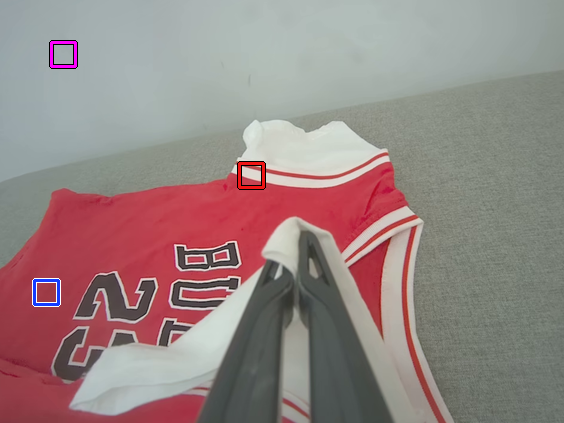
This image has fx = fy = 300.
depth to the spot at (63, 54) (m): 0.520
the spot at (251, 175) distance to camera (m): 0.300
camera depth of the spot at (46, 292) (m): 0.296
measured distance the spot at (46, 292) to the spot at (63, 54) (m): 0.429
